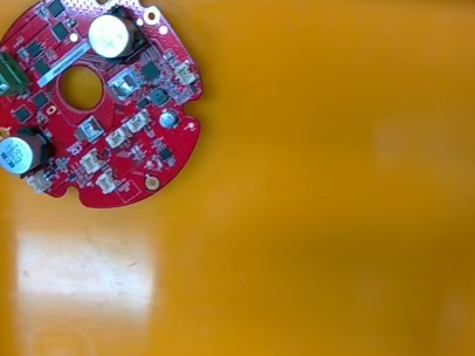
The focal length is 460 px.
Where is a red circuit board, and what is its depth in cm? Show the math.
Location: (144, 161)
Edge pixels: (33, 5), (156, 190)
Apparent span = sqrt((156 - 33)^2 + (190 - 5)^2) = 222 px
Physical span ≈ 9.1 cm
Depth = focal length * physical span / apparent span = 460 * 9.1 / 222 = 18.9 cm
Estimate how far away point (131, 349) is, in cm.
26.4
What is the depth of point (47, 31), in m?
0.19
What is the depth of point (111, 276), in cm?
24.3
